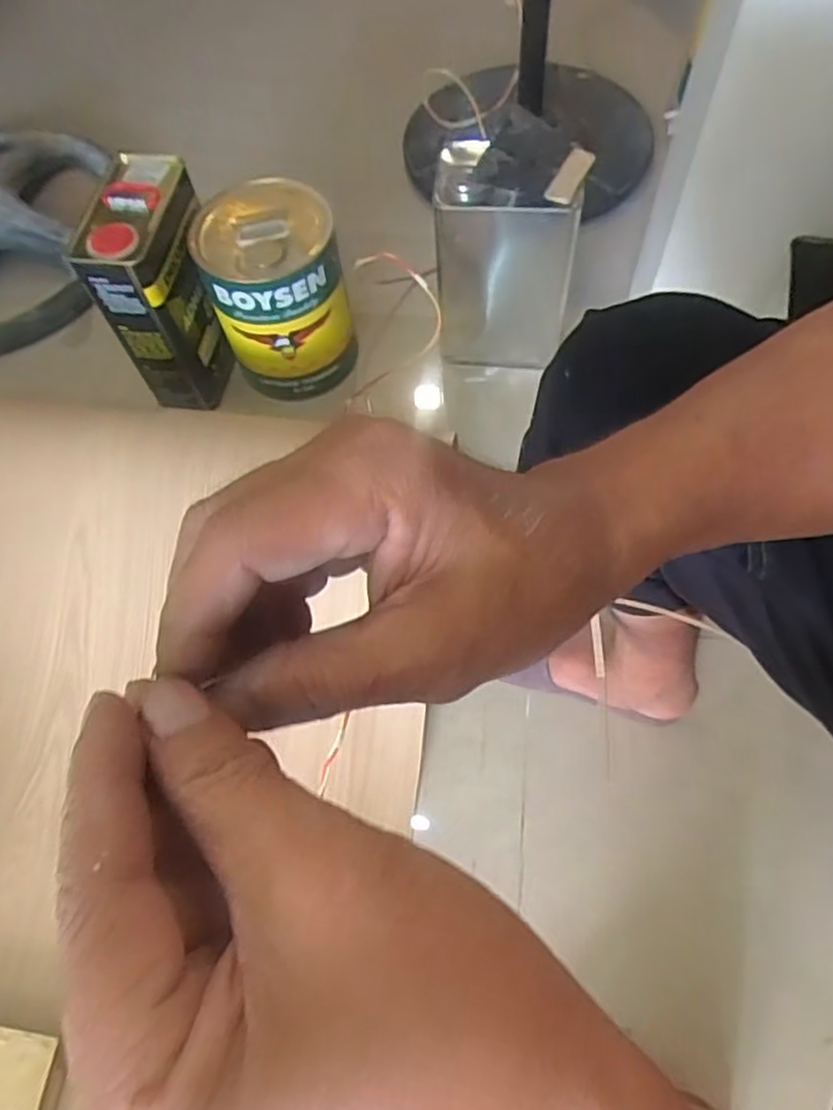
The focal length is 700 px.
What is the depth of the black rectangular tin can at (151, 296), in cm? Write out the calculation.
Edges: (121, 152), (181, 408)
Real size ≈ 32.6 cm
Apparent size = sqrt((181 - 121)^2 + (408 - 152)^2) = 263 px
Distance = focal length * real size / apparent size = 700 * 32.6 / 263 = 86.8 cm
